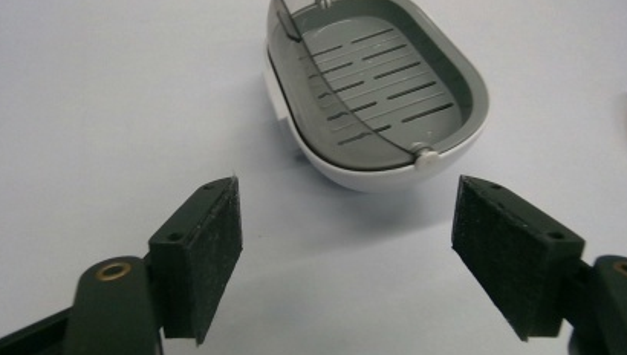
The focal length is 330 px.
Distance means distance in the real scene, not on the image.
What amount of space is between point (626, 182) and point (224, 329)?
23.8 centimetres

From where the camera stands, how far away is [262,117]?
197 mm

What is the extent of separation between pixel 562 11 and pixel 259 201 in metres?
0.370

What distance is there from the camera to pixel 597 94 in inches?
9.84

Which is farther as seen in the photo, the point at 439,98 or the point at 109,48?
the point at 109,48

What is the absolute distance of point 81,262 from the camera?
0.445 ft

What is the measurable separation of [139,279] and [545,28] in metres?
0.381

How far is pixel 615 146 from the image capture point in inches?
8.50

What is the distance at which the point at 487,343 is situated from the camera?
132mm

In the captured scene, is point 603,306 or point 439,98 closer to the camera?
point 603,306

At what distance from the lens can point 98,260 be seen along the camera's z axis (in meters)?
0.137

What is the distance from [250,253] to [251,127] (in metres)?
0.077

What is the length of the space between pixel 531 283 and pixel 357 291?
0.080m

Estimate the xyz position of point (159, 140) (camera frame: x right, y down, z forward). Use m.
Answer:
(-0.083, -0.020, 0.179)

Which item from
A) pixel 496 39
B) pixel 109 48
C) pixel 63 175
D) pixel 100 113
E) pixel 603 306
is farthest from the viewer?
pixel 496 39

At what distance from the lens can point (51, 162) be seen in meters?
0.163

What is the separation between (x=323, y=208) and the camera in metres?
0.163

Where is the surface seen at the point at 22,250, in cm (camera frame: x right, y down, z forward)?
(-12.0, 3.0, 13.6)

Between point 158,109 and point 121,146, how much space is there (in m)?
0.032

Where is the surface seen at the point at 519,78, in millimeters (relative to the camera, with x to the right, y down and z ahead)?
(157, -75, 252)

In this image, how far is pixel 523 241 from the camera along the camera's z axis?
0.072 metres

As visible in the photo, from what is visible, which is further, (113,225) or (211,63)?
(211,63)

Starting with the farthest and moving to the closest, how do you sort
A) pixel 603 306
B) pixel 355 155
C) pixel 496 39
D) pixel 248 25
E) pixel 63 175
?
1. pixel 496 39
2. pixel 248 25
3. pixel 63 175
4. pixel 355 155
5. pixel 603 306
